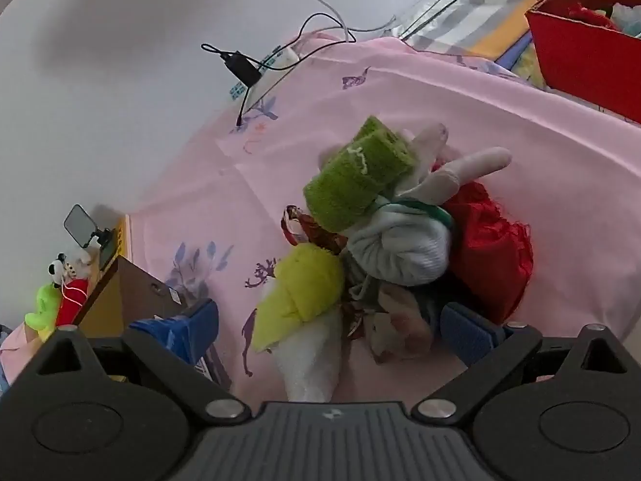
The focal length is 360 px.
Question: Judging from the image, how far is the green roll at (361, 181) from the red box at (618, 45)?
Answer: approx. 35.6 cm

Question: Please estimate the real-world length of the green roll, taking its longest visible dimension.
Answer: approx. 7.7 cm

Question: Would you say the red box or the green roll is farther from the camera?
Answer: the red box

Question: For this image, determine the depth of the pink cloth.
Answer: approx. 24.5 cm

